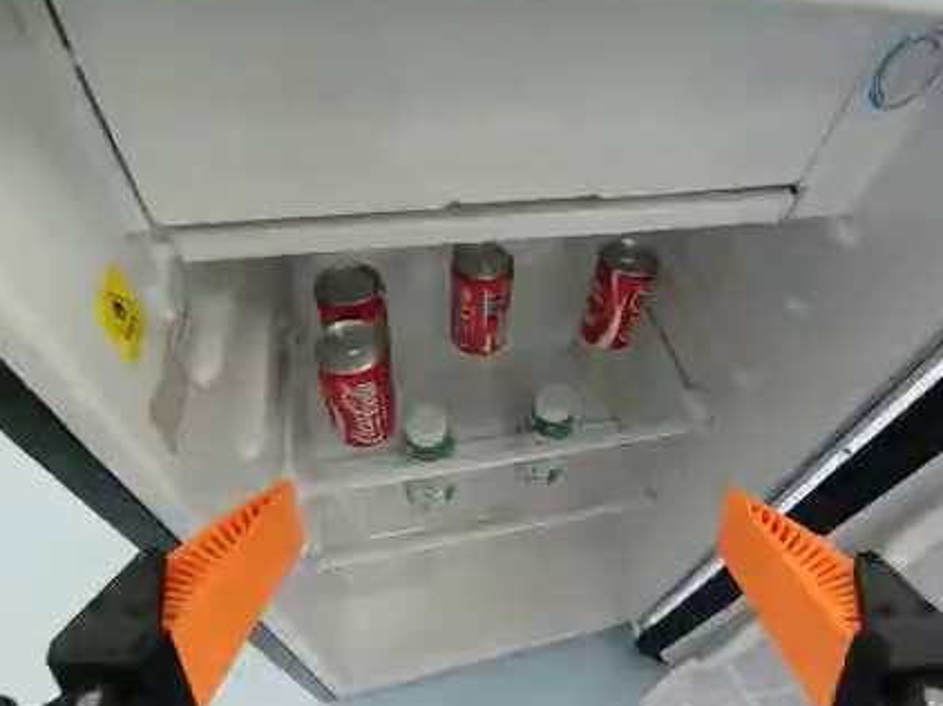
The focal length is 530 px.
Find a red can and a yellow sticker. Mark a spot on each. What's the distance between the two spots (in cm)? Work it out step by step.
Red can: at (354, 367), depth ≈ 39.0 cm
Yellow sticker: at (121, 316), depth ≈ 21.4 cm
Offset in the image plane ≈ 4.4 cm
Depth offset = 39.0 - 21.4 = 17.6 cm
Distance = √(offset in the image plane² + depth offset²) = √(4.4² + 17.6²) = 18.1 cm
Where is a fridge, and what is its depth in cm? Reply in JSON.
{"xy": [877, 88], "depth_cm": 26.4}
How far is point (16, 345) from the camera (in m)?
0.16
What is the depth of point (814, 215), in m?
0.33
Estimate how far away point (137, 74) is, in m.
0.18
